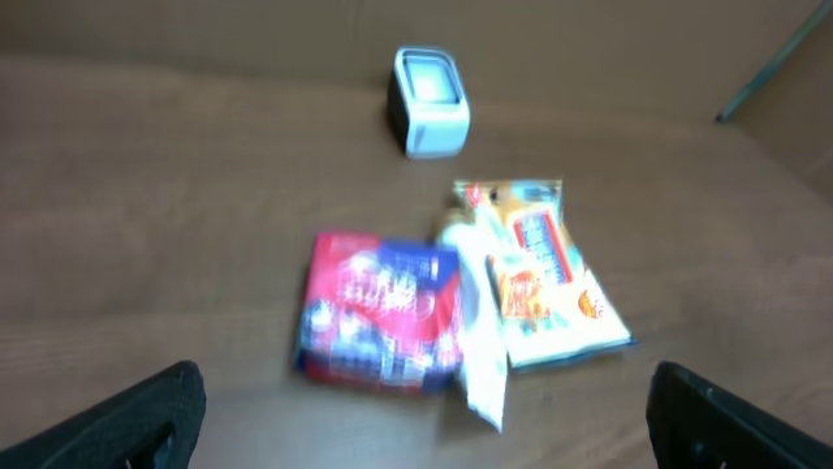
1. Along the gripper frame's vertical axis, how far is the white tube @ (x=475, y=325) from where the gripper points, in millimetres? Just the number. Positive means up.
-149
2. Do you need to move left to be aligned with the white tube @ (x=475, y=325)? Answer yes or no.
No
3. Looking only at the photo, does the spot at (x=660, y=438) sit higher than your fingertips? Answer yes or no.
No
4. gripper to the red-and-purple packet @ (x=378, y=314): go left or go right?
left
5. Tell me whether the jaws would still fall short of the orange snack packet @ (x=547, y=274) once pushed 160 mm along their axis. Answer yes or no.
Yes
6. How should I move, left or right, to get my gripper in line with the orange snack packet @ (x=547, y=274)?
right
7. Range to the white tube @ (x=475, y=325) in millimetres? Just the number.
352
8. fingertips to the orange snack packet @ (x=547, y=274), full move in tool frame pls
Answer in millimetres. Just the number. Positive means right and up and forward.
[134, -156, 305]
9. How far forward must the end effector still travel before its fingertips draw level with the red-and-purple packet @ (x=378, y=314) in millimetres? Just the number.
195
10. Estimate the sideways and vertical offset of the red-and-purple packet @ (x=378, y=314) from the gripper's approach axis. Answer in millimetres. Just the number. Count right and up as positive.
[-30, -126]
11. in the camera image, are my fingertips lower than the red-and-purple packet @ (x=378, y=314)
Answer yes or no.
Yes
